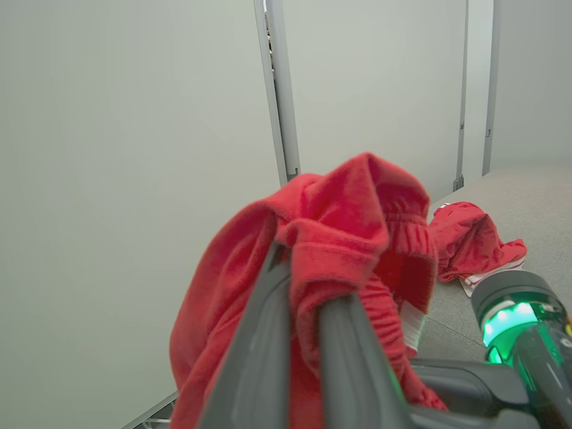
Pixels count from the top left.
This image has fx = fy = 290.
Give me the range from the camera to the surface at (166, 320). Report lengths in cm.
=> 67.1
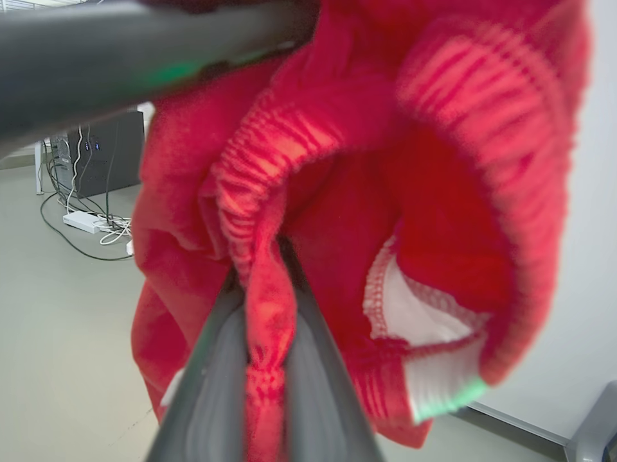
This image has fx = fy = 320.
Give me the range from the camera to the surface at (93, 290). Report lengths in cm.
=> 94.2
